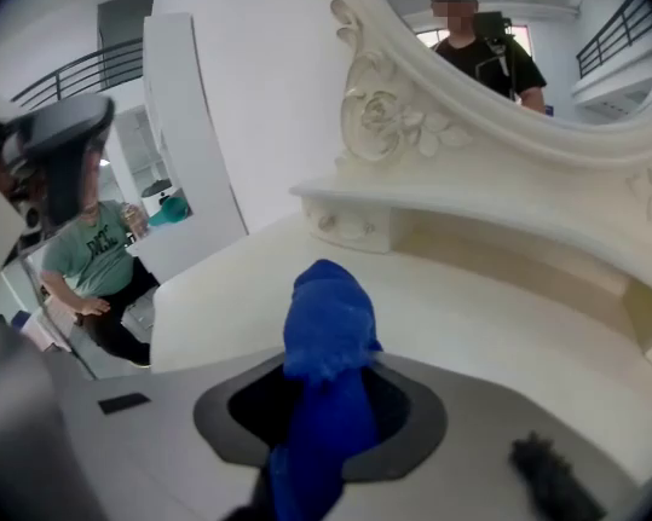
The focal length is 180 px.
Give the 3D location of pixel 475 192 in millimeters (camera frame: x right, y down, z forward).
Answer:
(212, -95, 205)

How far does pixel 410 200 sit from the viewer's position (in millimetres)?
168

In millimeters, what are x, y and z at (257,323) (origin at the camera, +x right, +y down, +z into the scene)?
(-76, 70, 189)

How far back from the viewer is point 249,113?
1.634ft

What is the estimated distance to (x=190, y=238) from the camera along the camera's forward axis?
33.66 inches

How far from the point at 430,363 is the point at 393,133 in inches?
11.87

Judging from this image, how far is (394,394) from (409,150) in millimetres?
305

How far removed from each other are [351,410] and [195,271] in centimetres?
36.1

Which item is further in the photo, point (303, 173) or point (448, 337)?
point (303, 173)

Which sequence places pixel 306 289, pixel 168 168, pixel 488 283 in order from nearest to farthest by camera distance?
1. pixel 306 289
2. pixel 488 283
3. pixel 168 168

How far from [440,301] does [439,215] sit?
155 mm

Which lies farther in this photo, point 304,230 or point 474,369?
point 304,230

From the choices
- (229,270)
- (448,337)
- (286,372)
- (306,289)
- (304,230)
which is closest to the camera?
(286,372)

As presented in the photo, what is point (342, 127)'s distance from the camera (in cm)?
29.0

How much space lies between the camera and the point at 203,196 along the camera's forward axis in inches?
32.88

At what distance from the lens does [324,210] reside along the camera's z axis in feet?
0.890

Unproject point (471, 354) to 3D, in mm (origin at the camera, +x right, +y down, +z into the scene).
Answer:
(121, 79, 119)

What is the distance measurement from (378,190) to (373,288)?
11.5 cm

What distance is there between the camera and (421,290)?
18.7 cm

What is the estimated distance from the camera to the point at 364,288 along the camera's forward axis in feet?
0.680

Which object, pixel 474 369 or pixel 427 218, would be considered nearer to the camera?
pixel 474 369

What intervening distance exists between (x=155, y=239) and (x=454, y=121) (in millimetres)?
1175

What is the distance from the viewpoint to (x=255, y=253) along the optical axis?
0.322 metres
